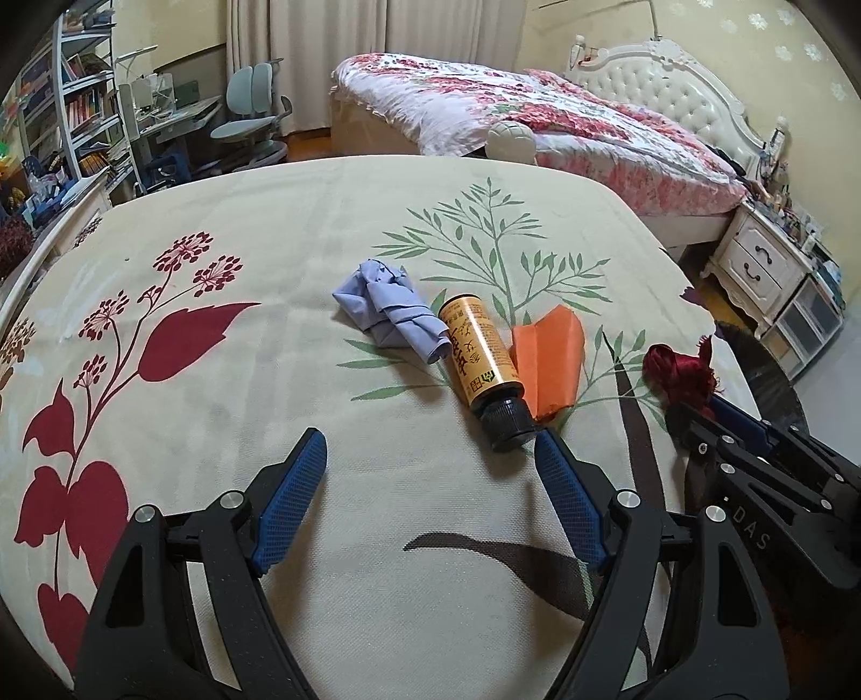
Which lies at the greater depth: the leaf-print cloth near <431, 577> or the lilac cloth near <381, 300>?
the lilac cloth
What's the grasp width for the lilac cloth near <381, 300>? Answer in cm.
approx. 3.1 centimetres
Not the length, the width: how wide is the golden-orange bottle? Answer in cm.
approx. 2.3 centimetres
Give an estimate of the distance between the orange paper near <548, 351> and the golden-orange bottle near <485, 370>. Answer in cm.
approx. 3.7 centimetres
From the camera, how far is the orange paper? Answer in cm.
approx. 14.8 centimetres
